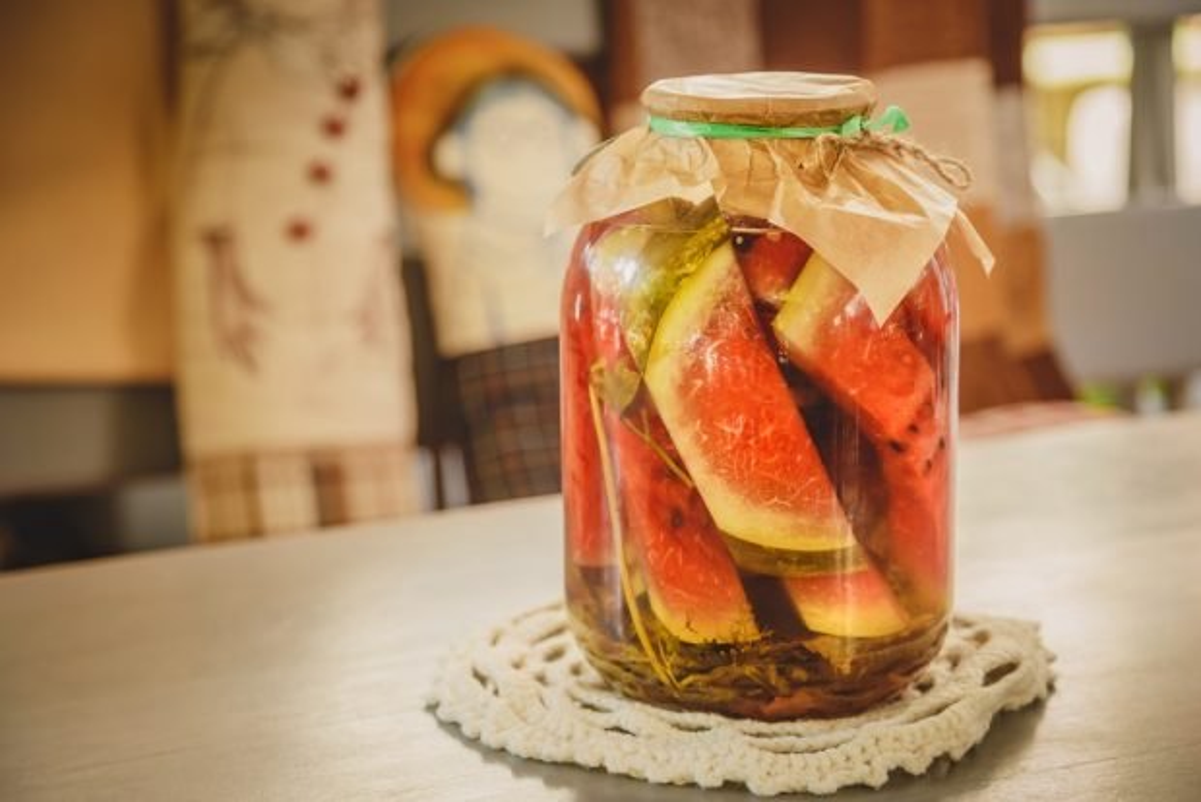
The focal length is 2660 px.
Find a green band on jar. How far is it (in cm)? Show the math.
Location: (781, 132)
Opposite edges: (653, 130), (907, 124)
Apparent size = sqrt((907 - 653)^2 + (130 - 124)^2) = 254 px
Physical size ≈ 10.0 cm
Distance from the camera = focal length * physical size / apparent size = 2660 * 10.0 / 254 = 104.7 cm
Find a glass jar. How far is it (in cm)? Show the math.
Location: (752, 465)
Opposite edges: (694, 202), (806, 713)
Apparent size = sqrt((806 - 694)^2 + (713 - 202)^2) = 523 px
Physical size ≈ 20.1 cm
Distance from the camera = focal length * physical size / apparent size = 2660 * 20.1 / 523 = 102.2 cm
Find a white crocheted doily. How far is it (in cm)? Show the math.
Location: (719, 750)
Opposite edges: (429, 704), (1039, 698)
Apparent size = sqrt((1039 - 429)^2 + (704 - 698)^2) = 610 px
Physical size ≈ 24.3 cm
Distance from the camera = focal length * physical size / apparent size = 2660 * 24.3 / 610 = 106.0 cm
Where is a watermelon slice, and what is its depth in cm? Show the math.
Location: (882, 413)
Opposite edges: (812, 258), (944, 607)
Apparent size = sqrt((944 - 812)^2 + (607 - 258)^2) = 373 px
Physical size ≈ 14.3 cm
Distance from the camera = focal length * physical size / apparent size = 2660 * 14.3 / 373 = 102.0 cm
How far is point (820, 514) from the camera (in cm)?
100.8
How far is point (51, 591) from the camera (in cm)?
131.3
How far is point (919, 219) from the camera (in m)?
1.019
